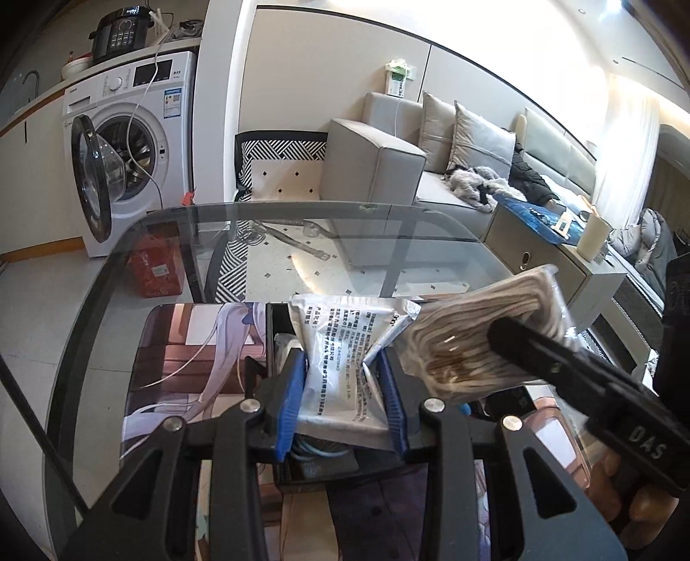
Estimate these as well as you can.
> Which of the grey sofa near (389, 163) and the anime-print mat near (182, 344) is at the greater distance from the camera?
grey sofa
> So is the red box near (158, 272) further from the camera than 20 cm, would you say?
yep
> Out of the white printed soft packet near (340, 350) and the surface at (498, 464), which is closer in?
surface at (498, 464)
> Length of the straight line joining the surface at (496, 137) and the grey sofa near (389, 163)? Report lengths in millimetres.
874
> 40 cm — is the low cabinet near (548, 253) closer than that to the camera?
nope
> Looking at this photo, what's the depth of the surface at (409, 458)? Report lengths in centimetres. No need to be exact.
6
